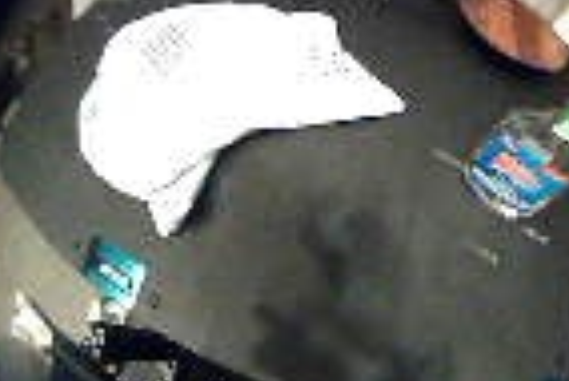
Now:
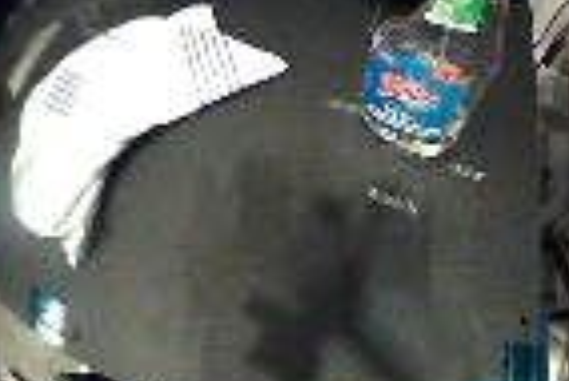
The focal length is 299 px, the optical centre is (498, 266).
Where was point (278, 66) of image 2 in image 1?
[397, 105]
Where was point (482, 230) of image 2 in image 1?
[539, 284]
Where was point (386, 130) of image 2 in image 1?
[482, 189]
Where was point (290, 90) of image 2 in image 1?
[405, 131]
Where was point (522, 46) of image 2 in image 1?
out of view
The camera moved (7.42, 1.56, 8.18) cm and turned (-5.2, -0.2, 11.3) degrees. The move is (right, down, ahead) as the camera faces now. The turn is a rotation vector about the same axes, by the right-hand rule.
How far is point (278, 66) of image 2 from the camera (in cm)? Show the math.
In image 1: (397, 105)
Lens distortion: too large to triangulate
Depth by eye ≈ 24.6 cm
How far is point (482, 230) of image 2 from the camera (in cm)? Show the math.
In image 1: (539, 284)
Lens distortion: small
With the camera's turn undone = (539, 284) rotated by (5.2, 0.2, -11.3) degrees = (540, 249)
Disparity in x = 540 − 482 = 58 px
Pixels from centre = 540 − 498 = 42 px
Depth = (focal length × move right − pixels from centre × move ahead) ÷ disparity = (299 × 7.42 − 42 × 8.18) ÷ 58 = (2218.58 − 343.56) ÷ 58 = 1875.02 ÷ 58 = 32.3 cm
